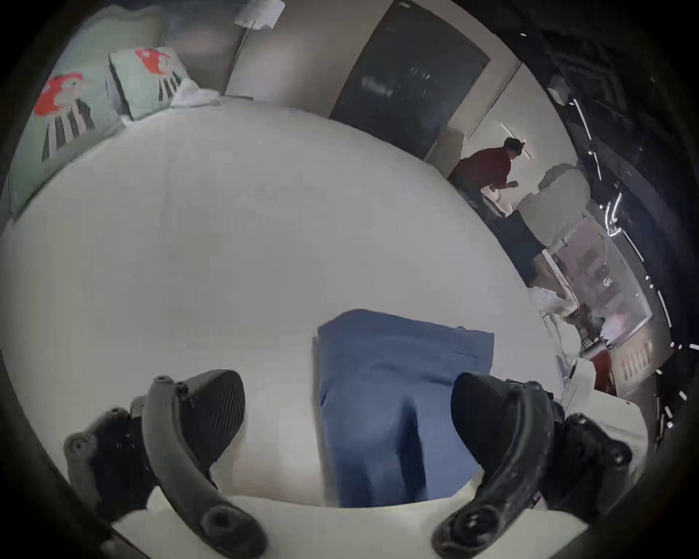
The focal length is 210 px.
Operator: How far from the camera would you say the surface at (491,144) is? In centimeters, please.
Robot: 221.6 cm
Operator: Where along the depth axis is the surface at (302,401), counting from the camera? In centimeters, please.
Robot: 13.4 cm
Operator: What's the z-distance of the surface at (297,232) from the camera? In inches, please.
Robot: 9.6 in
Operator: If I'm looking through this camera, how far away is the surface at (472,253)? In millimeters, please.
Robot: 467 mm
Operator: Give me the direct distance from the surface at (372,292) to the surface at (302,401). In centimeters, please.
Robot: 13.9 cm
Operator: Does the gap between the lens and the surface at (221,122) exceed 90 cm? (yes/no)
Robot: No
